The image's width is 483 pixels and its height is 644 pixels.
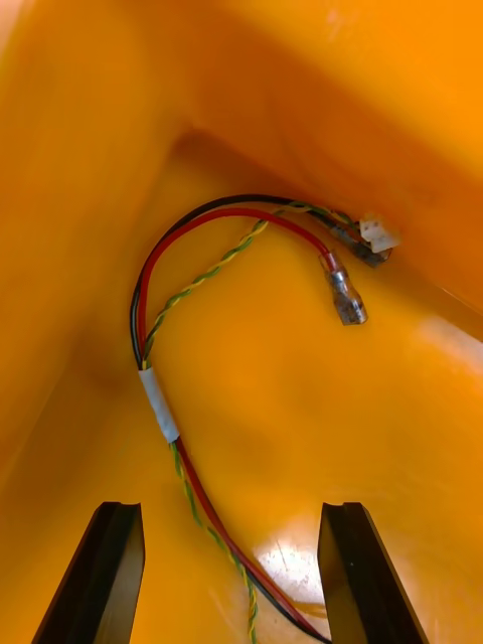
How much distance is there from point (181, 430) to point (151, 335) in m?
0.032

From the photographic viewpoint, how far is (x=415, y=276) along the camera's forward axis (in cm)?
11.0

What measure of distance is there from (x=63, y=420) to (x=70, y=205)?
3.09 inches

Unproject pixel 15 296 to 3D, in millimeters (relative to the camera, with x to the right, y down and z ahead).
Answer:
(-41, -5, 75)

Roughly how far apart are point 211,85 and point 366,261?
0.207 feet

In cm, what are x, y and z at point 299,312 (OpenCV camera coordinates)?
(1.9, -0.3, 11.4)

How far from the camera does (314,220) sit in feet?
0.352

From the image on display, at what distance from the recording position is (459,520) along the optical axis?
0.416 feet

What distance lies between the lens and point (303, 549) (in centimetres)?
13.2

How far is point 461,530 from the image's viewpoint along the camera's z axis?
0.127 meters

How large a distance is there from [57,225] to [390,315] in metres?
0.088

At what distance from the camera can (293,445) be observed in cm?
12.4

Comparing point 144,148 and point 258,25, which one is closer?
point 258,25

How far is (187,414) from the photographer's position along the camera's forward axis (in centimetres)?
12.3

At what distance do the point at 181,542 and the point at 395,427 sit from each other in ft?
0.266

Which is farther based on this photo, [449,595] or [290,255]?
[449,595]

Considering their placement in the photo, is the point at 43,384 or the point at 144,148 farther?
the point at 43,384

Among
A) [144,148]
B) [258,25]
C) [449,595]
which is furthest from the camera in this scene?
[449,595]

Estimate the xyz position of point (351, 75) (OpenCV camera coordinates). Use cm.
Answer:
(1.3, -2.7, 4.3)

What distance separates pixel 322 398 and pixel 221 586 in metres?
0.078

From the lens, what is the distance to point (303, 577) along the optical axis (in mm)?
135

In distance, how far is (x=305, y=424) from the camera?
0.122m

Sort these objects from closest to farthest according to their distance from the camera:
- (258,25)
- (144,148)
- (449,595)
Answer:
(258,25)
(144,148)
(449,595)
